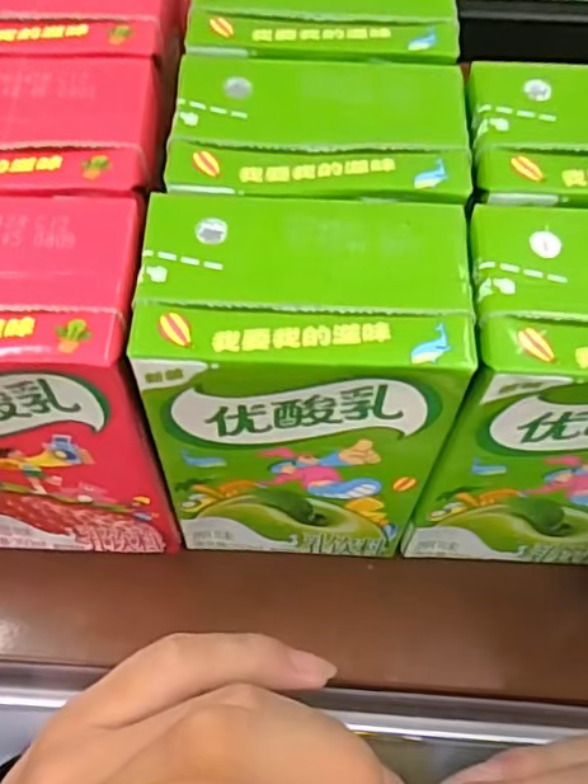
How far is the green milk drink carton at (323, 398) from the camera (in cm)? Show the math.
Endpoints: (302, 198), (302, 552)
Actual size ≈ 8.7 cm
Apparent size = 552 - 198 = 354 px
Focal length ≈ 740 px
Distance from the camera = focal length · actual size / apparent size = 740 · 8.7 / 354 = 18.2 cm
